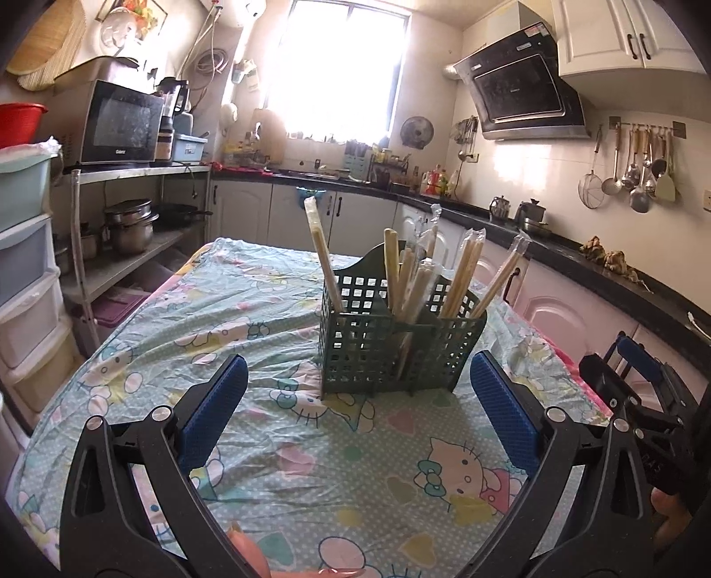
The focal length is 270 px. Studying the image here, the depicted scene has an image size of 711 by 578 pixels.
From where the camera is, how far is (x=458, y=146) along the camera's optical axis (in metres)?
1.985

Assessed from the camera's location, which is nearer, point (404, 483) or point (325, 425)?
point (404, 483)

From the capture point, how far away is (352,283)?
313 mm

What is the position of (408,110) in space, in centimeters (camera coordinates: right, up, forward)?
(46.4, 150.1, 201.5)

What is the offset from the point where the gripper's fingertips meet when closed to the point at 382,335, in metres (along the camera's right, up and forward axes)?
(0.028, -0.016, 0.134)

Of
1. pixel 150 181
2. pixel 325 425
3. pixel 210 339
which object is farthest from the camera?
pixel 150 181

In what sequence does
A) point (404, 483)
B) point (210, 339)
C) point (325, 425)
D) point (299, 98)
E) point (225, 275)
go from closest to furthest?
point (404, 483)
point (325, 425)
point (210, 339)
point (225, 275)
point (299, 98)

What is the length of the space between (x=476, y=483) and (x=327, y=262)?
24.9 cm

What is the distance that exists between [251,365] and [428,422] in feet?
0.701

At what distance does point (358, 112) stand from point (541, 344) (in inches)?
90.12

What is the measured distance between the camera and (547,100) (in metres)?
0.867

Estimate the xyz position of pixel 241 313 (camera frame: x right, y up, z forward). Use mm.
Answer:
(-175, -46, 397)

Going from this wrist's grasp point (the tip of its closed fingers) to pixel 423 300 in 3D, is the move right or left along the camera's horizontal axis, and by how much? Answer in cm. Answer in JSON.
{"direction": "right", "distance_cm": 5.9}

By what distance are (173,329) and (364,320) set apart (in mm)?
267

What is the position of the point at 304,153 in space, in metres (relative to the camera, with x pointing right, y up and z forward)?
(-0.415, 1.070, 2.049)

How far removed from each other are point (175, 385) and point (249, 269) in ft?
1.185

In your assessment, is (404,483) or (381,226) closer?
(404,483)

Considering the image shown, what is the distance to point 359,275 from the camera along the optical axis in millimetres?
312

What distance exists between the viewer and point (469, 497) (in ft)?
0.570

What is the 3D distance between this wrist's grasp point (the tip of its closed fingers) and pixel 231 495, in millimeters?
162

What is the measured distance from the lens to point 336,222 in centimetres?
175.3

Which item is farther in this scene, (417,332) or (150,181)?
(150,181)

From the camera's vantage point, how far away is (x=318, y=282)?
56.2 cm

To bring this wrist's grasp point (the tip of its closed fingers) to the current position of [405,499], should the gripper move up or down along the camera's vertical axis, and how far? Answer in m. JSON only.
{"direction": "down", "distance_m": 0.146}

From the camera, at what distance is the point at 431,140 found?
6.926 feet

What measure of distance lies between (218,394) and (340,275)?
23.4cm

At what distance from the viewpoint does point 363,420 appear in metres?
0.257
